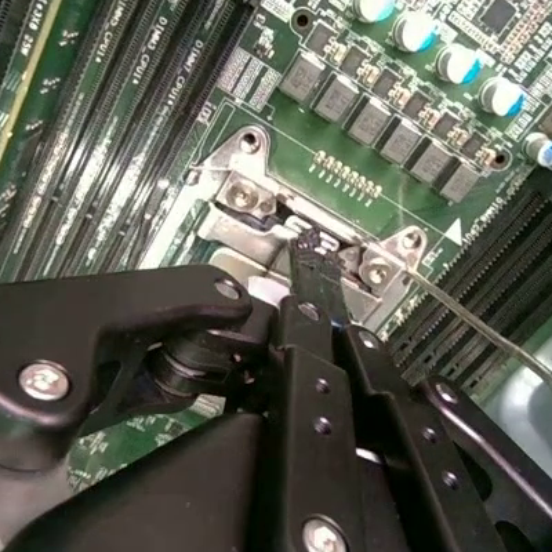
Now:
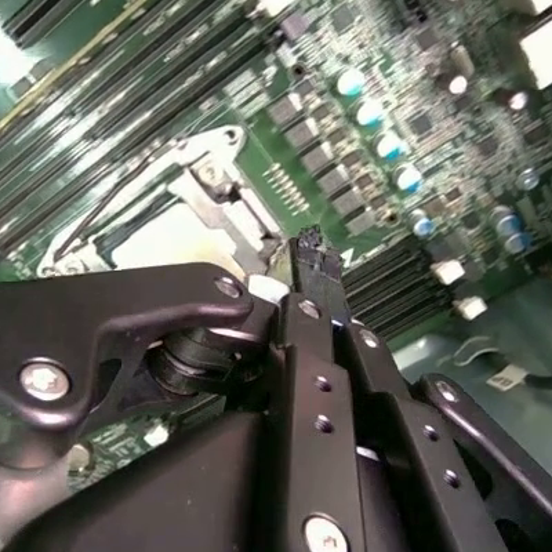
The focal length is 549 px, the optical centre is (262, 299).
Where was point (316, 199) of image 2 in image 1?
[388, 175]
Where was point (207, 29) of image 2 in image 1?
[167, 20]
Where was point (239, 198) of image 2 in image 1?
[290, 212]
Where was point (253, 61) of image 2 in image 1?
[239, 33]
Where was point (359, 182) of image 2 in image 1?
[438, 130]
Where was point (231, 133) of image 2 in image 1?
[248, 137]
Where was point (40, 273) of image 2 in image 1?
hidden
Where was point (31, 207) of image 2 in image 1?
hidden
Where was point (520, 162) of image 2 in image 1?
out of view
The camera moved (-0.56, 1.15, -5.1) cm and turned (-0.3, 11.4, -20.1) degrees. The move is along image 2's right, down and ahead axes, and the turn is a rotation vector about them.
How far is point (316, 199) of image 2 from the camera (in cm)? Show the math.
In image 1: (388, 175)
Lens distortion: small
Corrected for the turn = (388, 175) rotated by (0.3, -11.4, 20.1) degrees = (313, 207)
Parallax in y = 207 − 199 = 8 px, too small to triangulate
Depth by eye ≈ 20.9 cm
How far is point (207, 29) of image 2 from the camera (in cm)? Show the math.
In image 1: (167, 20)
Lens distortion: small
Corrected for the turn = (167, 20) rotated by (0.3, -11.4, 20.1) degrees = (160, -30)
Parallax in y = -30 − 29 = -59 px
Pixels from centre = -30 − 299 = -329 px
Depth = (focal length × move down − pixels from centre × move ahead) / parallax = (549 × 1.15 − (-329) × (-5.1)) / (-59) = (631.35 − 1677.9) / (-59) = -1046.55 / (-59) = 17.7 cm
